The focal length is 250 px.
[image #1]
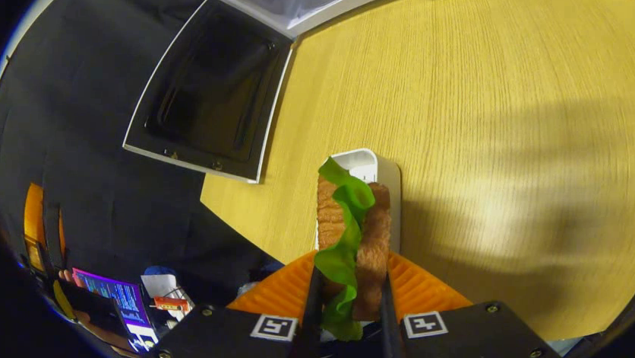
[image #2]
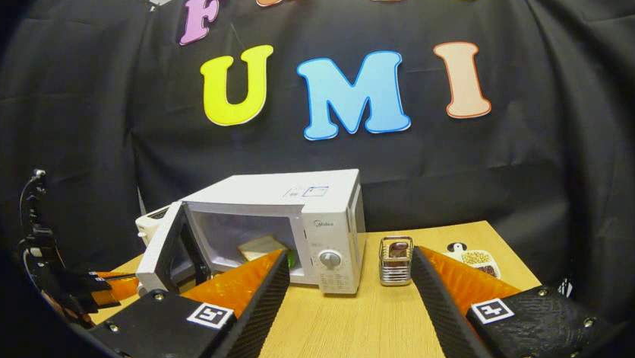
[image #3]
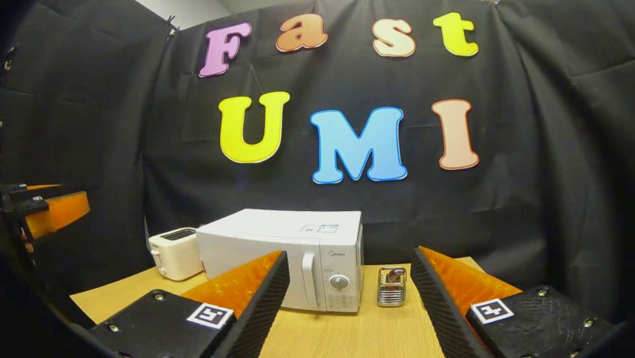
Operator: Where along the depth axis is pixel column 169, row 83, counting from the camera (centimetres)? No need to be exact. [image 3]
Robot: The depth at pixel column 169, row 83 is 104 centimeters.
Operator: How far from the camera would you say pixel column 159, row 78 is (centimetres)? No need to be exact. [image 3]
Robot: Pixel column 159, row 78 is at a depth of 106 centimeters.
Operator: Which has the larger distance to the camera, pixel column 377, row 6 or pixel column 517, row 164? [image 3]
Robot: Of the two, pixel column 377, row 6 and pixel column 517, row 164, the farther is pixel column 377, row 6.
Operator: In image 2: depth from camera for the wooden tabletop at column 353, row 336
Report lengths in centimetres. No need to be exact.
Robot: The depth at the wooden tabletop at column 353, row 336 is 34 centimeters.
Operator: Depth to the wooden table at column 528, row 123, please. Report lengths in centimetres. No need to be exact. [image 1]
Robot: Along the camera's viewing axis, the wooden table at column 528, row 123 is 14 centimeters out.
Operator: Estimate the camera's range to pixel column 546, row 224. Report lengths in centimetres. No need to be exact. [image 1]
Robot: Looking through the camera, pixel column 546, row 224 is about 12 centimeters away.
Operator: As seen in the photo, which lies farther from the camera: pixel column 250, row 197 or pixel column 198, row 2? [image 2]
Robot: Of pixel column 250, row 197 and pixel column 198, row 2, the camera is farther from pixel column 198, row 2.
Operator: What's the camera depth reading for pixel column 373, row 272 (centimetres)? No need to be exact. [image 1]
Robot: The distance from the camera to pixel column 373, row 272 is 11 centimeters.
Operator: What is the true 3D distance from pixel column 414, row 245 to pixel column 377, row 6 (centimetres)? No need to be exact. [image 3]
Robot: The distance of pixel column 414, row 245 from pixel column 377, row 6 is about 123 centimeters.
